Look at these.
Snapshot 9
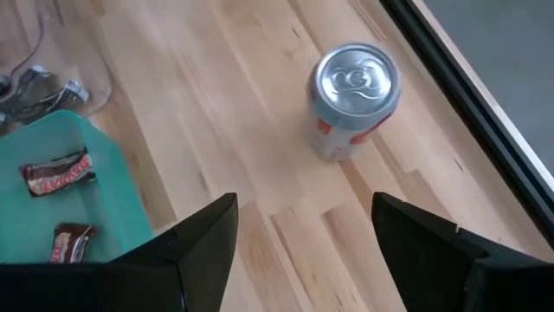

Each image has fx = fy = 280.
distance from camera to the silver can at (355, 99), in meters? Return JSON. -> {"estimate_m": 0.183}
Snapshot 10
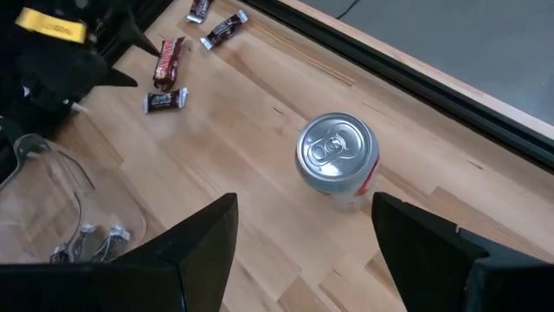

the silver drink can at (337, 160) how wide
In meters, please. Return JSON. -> {"estimate_m": 0.060}
